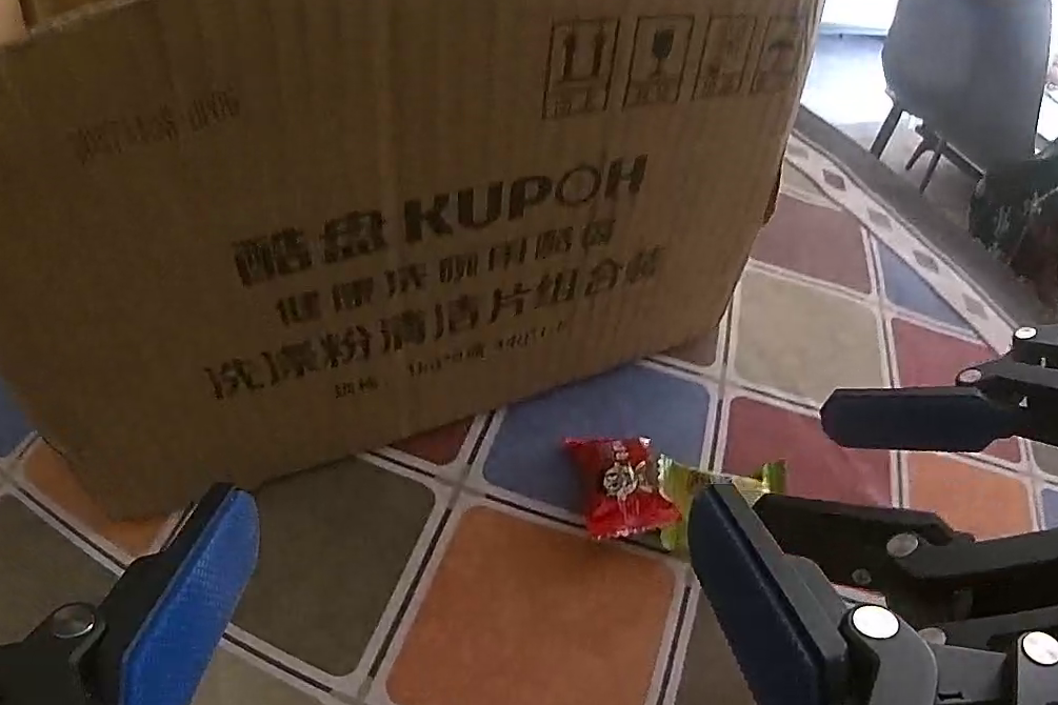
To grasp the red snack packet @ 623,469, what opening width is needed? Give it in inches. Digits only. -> 0.9
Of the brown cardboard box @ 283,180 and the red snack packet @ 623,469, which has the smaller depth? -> brown cardboard box
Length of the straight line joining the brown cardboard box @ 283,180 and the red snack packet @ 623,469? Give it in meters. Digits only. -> 0.126
